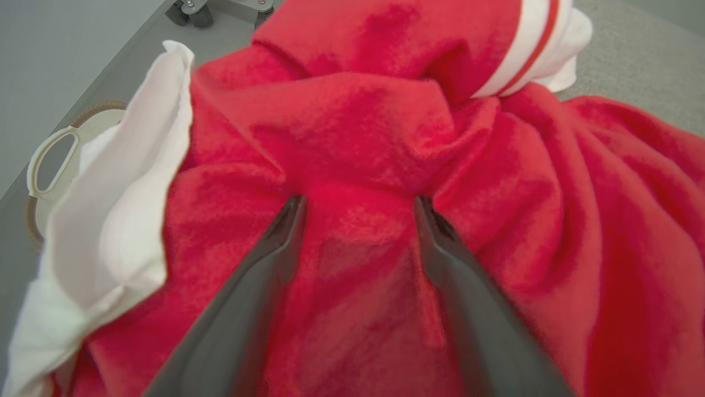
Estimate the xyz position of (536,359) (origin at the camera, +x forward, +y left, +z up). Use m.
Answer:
(0.053, -0.037, -0.035)

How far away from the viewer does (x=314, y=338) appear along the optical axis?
8.6 cm

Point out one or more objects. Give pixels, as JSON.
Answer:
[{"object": "pale basket", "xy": [52, 160]}]

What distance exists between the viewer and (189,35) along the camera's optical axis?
66.1 cm

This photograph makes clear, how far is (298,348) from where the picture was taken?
86 mm

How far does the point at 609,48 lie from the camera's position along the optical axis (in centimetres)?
15.3

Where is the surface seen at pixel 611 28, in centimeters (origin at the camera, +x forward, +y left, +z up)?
(16.0, -16.4, 10.2)

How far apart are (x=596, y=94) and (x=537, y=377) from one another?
159 mm

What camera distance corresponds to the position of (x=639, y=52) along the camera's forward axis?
0.153m

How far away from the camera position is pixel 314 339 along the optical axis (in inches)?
3.36

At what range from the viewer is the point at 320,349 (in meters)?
0.084

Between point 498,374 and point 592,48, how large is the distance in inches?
7.63

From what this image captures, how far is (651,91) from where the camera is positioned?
14.1 cm
